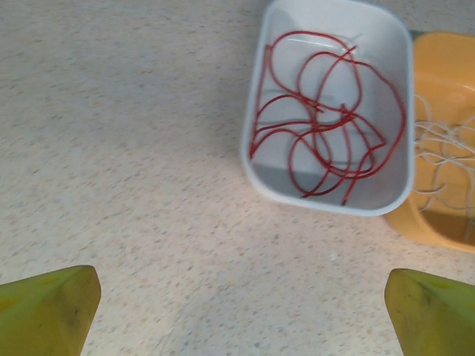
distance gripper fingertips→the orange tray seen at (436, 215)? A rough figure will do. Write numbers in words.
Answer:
Thirty-two centimetres.
